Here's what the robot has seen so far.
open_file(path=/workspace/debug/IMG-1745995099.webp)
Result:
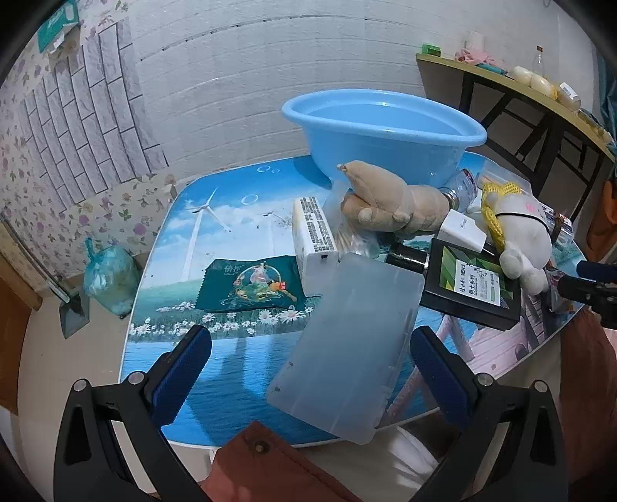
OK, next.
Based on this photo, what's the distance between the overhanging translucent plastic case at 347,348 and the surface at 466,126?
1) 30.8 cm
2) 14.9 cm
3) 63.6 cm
1) 30.8 cm
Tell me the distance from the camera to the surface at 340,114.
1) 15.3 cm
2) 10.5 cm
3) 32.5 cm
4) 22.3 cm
3) 32.5 cm
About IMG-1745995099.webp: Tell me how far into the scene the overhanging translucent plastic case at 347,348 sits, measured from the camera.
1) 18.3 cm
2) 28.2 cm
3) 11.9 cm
3) 11.9 cm
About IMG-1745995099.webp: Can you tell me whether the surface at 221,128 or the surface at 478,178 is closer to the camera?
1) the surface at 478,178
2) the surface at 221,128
1) the surface at 478,178
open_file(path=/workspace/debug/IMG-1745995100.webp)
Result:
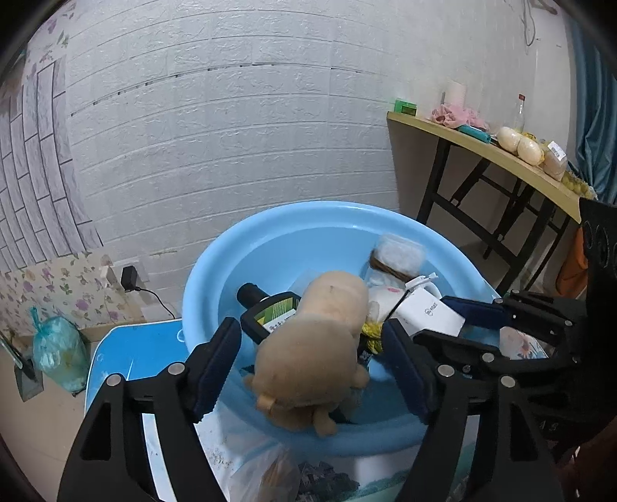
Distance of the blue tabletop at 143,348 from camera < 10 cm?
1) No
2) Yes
1) No
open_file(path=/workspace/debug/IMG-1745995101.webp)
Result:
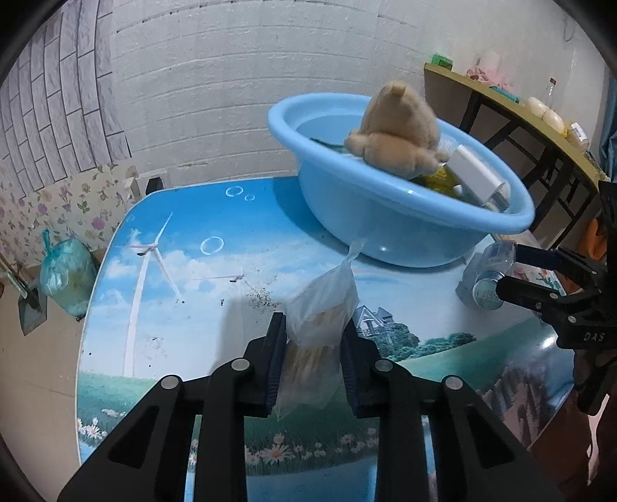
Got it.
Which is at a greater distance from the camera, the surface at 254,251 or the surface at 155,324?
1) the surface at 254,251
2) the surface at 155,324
1) the surface at 254,251
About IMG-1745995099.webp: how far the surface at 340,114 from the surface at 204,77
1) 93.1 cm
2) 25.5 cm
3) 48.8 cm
3) 48.8 cm
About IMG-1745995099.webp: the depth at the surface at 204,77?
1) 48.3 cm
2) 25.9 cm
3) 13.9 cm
1) 48.3 cm
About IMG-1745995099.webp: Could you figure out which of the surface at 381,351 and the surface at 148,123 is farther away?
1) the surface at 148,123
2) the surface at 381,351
1) the surface at 148,123
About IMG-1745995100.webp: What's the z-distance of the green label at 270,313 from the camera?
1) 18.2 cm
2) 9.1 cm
1) 18.2 cm
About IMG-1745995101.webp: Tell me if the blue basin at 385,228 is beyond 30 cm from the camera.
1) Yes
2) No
2) No
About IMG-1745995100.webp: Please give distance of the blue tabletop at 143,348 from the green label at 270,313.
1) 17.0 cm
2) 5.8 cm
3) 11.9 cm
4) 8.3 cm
1) 17.0 cm
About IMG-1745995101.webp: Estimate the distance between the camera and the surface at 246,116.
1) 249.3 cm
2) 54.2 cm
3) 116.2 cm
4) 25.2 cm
2) 54.2 cm
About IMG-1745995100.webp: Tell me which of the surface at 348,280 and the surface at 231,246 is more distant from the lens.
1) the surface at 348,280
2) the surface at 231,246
2) the surface at 231,246
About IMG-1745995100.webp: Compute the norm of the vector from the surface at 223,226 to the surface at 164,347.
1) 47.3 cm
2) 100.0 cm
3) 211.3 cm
1) 47.3 cm
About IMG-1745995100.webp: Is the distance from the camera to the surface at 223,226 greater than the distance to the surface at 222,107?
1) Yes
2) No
1) Yes
